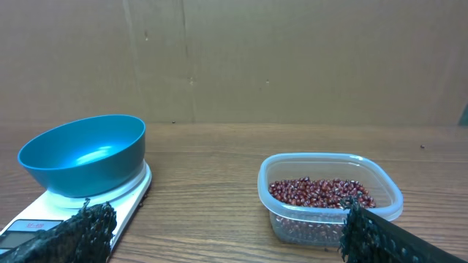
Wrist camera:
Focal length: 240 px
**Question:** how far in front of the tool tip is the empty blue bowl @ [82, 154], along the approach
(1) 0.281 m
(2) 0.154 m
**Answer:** (1) 0.281 m

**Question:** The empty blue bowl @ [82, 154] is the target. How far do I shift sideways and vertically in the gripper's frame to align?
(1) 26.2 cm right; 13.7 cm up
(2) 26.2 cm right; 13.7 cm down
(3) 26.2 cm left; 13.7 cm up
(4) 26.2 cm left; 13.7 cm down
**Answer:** (4) 26.2 cm left; 13.7 cm down

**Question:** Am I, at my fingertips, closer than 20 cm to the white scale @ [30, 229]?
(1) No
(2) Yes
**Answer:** (1) No

